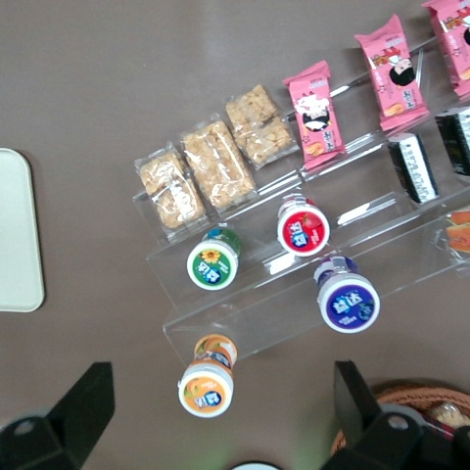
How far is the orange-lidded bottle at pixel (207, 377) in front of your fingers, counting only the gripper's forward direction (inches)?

Approximately 8 inches.

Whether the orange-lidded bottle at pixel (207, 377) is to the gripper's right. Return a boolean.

False

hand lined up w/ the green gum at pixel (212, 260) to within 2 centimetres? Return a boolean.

False

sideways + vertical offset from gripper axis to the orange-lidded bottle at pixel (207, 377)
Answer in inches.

It's 1 inch left and 5 inches down in the gripper's frame.

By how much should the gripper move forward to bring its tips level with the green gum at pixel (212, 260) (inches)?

That'd be 10 inches.

